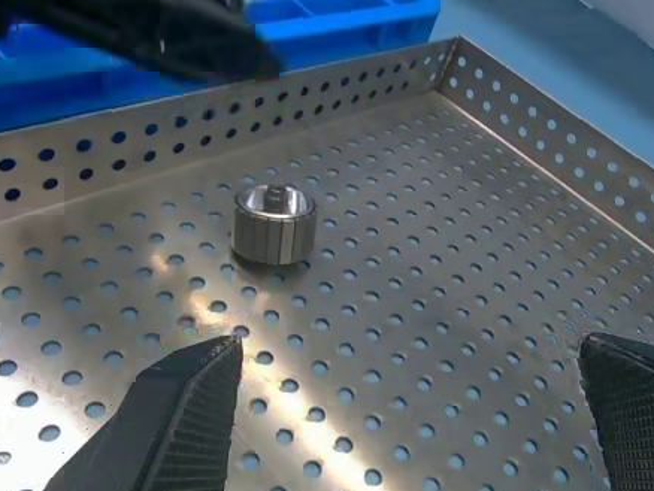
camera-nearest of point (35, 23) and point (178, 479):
Point (178, 479)
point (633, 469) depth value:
81 mm
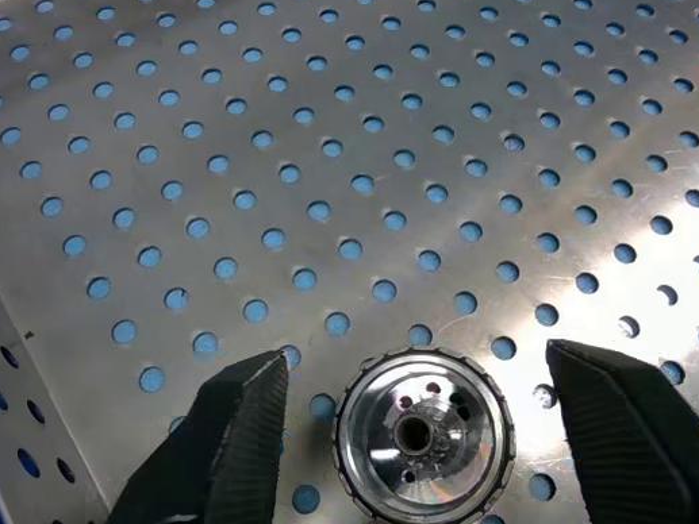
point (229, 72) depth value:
186 mm
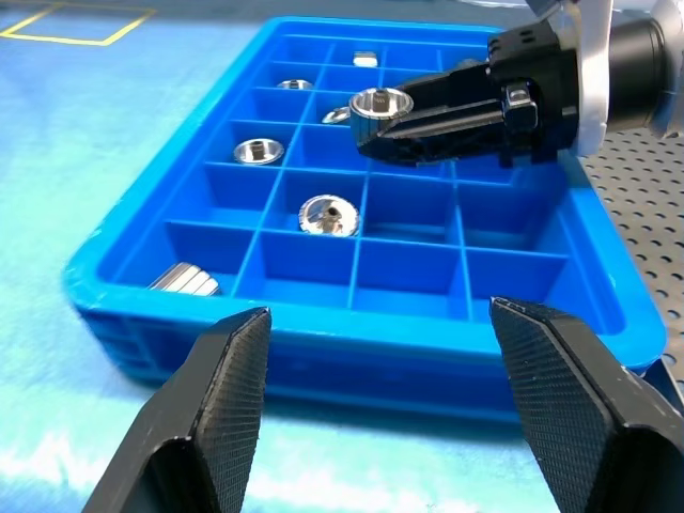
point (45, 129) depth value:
343 mm
